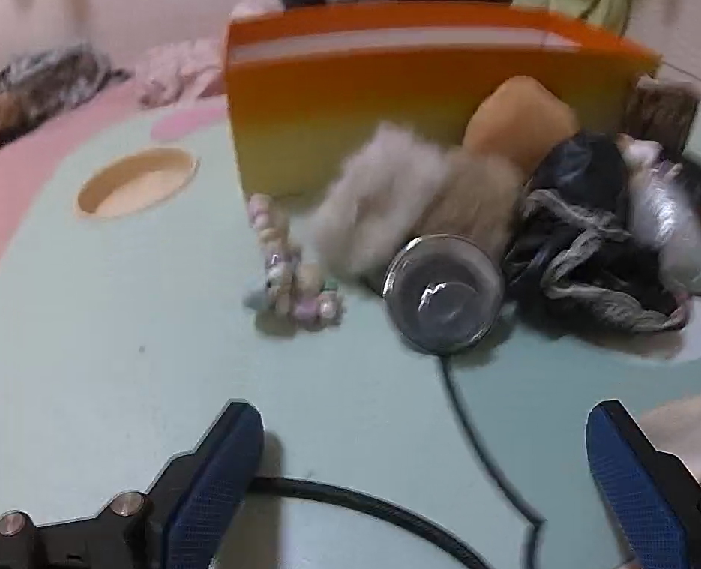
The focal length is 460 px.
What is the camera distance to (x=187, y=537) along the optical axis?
0.072m

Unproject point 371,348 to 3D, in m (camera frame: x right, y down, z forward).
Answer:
(0.006, 0.020, 0.142)

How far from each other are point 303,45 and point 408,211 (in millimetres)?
193

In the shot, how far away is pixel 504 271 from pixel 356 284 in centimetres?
5.4

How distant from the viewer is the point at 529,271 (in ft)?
0.424

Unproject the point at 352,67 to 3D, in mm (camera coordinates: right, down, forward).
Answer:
(-1, -86, 171)

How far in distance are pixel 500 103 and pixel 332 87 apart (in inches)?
2.72

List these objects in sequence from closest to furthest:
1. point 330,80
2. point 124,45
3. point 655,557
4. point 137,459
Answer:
1. point 655,557
2. point 137,459
3. point 330,80
4. point 124,45

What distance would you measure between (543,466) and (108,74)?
1.495 m

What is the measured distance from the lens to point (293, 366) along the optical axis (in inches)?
5.49

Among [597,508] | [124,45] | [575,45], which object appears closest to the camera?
[597,508]

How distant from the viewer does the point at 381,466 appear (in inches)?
4.41

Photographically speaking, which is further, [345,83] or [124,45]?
[124,45]

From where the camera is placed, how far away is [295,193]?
211 mm

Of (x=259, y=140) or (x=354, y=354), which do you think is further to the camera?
(x=259, y=140)

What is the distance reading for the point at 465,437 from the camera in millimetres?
115

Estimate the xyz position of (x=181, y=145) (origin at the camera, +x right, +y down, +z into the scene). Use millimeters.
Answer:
(-109, -86, 270)

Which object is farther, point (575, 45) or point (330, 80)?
point (575, 45)

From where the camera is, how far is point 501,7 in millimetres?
276

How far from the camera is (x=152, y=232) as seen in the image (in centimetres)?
20.5

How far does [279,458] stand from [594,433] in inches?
3.20

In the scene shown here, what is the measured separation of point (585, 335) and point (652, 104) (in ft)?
0.474

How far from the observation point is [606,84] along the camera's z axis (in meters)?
0.196
